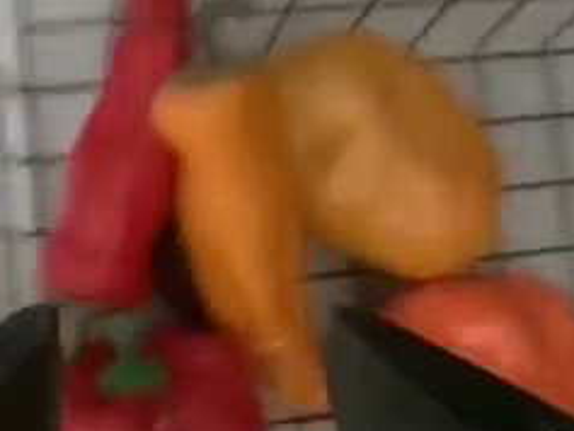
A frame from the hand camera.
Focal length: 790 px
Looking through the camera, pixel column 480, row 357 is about 23.7 centimetres away.
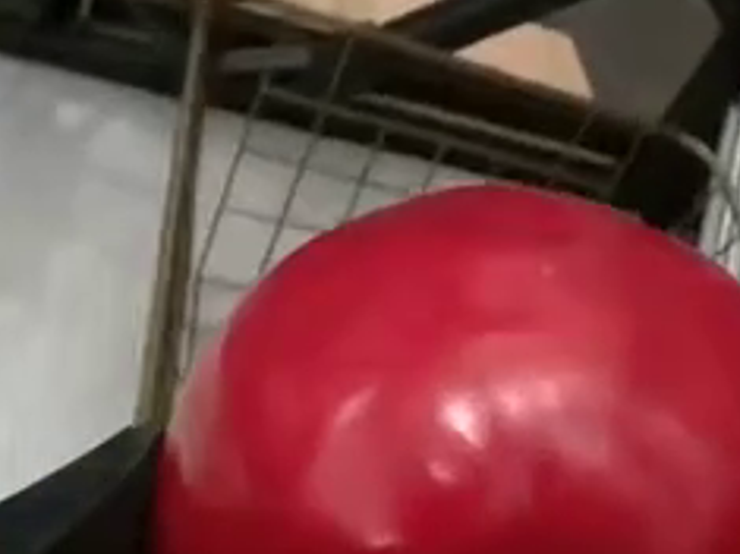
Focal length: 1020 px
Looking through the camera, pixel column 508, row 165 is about 56.6 centimetres away.
